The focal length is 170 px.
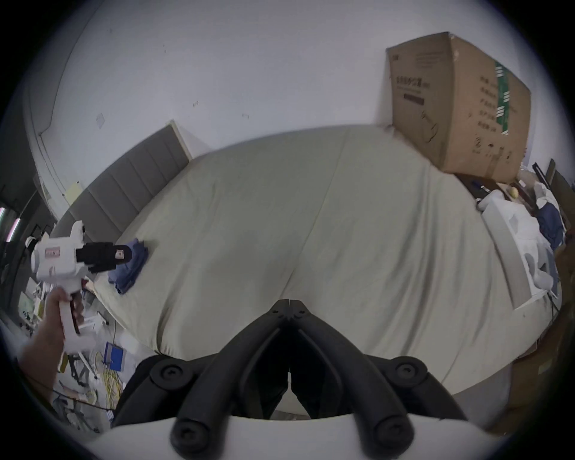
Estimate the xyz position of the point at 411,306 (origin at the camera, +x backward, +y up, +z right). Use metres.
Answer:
(-0.206, -0.121, 0.197)

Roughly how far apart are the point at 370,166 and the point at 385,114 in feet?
2.176

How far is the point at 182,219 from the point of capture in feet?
1.761

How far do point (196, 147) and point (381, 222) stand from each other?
1406 millimetres

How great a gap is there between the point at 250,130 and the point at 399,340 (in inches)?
49.60

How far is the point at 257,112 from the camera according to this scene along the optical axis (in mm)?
920

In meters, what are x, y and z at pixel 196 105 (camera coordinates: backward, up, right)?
(-0.889, 0.888, -0.652)

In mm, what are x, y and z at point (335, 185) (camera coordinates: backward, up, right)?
(-456, 127, 136)

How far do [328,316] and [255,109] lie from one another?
1.157 m

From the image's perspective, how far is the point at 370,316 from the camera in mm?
218

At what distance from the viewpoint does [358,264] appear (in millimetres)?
283

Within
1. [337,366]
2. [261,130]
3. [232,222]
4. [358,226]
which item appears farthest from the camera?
[261,130]

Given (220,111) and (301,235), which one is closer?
(301,235)

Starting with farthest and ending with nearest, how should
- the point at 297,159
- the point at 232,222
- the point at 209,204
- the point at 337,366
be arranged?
the point at 297,159 > the point at 209,204 > the point at 232,222 > the point at 337,366

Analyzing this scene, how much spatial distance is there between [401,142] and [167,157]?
1433 mm

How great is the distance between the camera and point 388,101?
2.318 ft

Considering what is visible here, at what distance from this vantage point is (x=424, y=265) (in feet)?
0.793

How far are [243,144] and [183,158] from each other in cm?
54.1

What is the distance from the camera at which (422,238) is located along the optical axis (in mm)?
277

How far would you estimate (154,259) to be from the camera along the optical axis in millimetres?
433

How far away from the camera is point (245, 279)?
12.55 inches

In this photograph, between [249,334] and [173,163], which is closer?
[249,334]

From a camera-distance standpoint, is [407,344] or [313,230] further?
[313,230]
